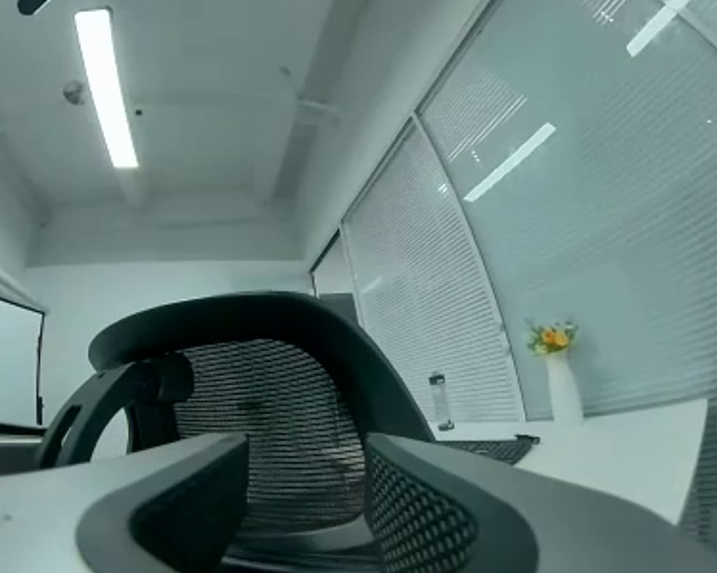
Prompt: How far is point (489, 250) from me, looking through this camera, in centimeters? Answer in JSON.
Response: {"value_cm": 115.4}

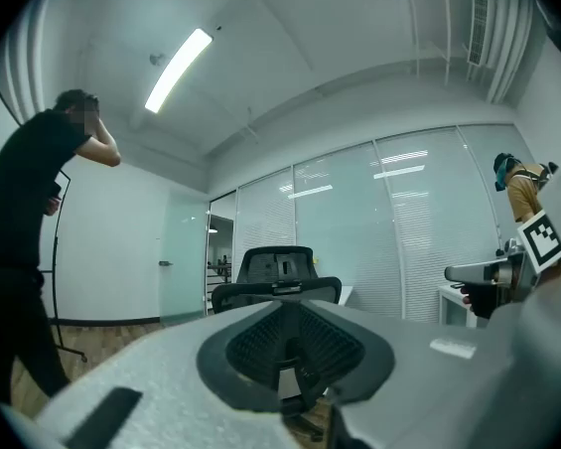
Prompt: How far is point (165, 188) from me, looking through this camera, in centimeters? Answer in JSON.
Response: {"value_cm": 231.4}

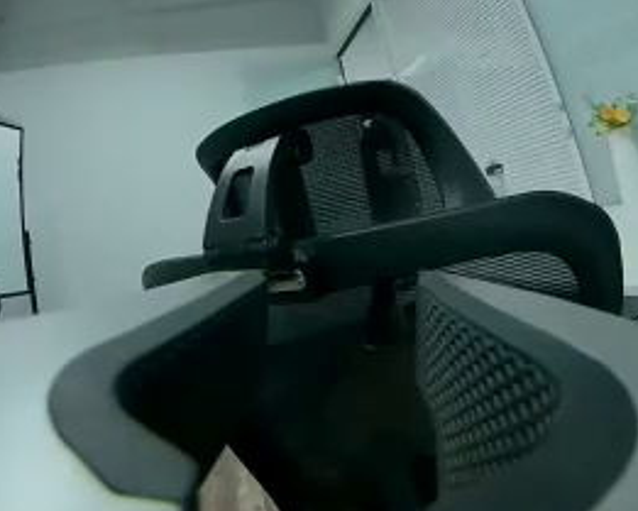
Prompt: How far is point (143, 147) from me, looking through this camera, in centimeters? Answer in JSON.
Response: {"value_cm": 264.1}

